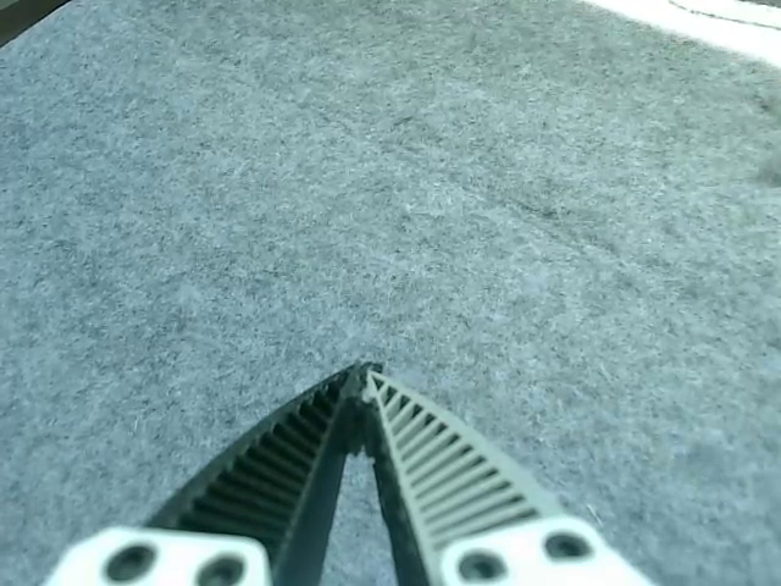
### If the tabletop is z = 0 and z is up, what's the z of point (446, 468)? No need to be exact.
9 cm

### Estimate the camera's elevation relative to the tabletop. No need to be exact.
19 cm

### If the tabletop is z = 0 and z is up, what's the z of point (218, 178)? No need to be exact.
0 cm

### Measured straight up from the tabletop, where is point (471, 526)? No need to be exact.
10 cm

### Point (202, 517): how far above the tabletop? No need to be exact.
10 cm

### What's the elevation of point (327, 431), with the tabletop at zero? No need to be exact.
8 cm

